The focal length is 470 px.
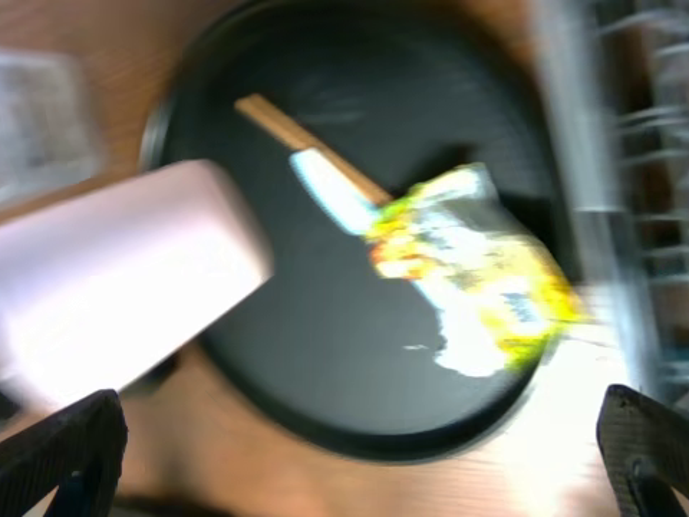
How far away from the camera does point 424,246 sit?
282mm

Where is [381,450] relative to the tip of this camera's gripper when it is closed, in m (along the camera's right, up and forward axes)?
(0.027, -0.125, 0.291)

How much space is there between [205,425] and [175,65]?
369 millimetres

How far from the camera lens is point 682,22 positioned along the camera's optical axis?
20.7 centimetres

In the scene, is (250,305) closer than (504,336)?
No

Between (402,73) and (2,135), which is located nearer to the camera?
(402,73)

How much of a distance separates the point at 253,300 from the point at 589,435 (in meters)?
0.28

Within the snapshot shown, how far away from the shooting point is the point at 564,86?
16.6 cm

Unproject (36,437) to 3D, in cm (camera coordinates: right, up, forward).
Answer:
(-4.8, -2.8, 7.3)

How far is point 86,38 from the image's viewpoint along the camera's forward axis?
16.50 inches

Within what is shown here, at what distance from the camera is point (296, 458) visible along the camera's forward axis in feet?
1.53

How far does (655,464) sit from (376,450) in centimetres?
33.6

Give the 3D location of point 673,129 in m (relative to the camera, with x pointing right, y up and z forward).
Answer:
(0.162, 0.063, 0.221)

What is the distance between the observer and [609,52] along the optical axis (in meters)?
0.23

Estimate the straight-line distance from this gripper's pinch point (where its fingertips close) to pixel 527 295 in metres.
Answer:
0.19

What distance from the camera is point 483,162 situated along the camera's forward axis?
0.28 m

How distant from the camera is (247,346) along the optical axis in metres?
0.44

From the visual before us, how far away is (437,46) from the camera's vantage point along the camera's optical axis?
272 mm

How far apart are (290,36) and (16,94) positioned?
0.26m

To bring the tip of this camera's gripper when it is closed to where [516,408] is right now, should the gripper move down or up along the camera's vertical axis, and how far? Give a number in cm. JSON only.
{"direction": "down", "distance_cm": 6.6}

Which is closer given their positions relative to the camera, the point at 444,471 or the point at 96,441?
the point at 96,441

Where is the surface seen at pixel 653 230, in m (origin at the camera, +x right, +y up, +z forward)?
(0.166, 0.015, 0.241)

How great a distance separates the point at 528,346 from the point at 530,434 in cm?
10.4

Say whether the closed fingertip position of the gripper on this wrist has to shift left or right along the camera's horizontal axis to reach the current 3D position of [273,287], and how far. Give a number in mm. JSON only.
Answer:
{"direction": "left", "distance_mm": 63}

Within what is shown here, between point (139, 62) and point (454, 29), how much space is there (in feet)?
0.90

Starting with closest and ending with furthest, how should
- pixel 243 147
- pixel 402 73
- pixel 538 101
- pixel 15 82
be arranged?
pixel 538 101 → pixel 402 73 → pixel 243 147 → pixel 15 82

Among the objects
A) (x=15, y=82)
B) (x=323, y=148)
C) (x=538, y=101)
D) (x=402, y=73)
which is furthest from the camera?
(x=15, y=82)
